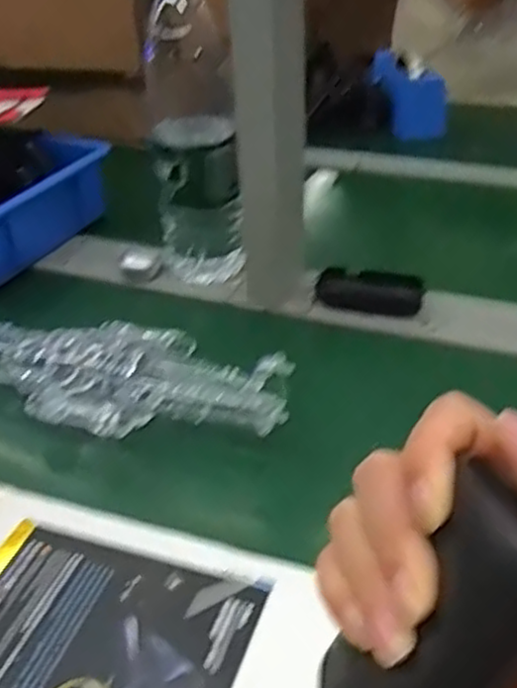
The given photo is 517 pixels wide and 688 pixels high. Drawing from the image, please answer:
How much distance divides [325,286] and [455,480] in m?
0.575

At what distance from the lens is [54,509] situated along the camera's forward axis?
0.548 meters

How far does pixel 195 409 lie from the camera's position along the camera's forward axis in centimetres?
60.4

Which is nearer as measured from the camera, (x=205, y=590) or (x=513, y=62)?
(x=205, y=590)

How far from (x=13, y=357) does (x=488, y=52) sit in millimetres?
943

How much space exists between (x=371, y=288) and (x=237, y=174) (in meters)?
0.182

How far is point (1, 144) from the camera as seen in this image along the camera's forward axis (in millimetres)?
817

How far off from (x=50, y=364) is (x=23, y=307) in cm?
22.2

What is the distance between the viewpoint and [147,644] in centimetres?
45.6

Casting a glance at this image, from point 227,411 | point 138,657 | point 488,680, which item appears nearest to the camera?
point 488,680

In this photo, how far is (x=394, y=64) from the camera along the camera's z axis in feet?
3.767

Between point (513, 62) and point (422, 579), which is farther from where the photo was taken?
point (513, 62)

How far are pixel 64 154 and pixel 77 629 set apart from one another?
577 millimetres

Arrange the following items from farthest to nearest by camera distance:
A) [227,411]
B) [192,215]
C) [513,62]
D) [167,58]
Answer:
1. [513,62]
2. [192,215]
3. [167,58]
4. [227,411]

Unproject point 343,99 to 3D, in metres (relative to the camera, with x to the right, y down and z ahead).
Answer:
(0.134, -0.386, 1.133)

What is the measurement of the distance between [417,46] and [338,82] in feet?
0.708

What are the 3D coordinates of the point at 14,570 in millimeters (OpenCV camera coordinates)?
(-167, 155, 502)

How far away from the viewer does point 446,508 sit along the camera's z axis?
191 mm

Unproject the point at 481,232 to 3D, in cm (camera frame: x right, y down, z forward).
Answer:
(39.7, -19.9, 127.7)

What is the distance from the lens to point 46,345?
0.626 metres

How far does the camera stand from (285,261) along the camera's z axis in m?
0.793

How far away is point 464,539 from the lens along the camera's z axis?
0.186 meters

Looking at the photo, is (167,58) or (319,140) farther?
(319,140)
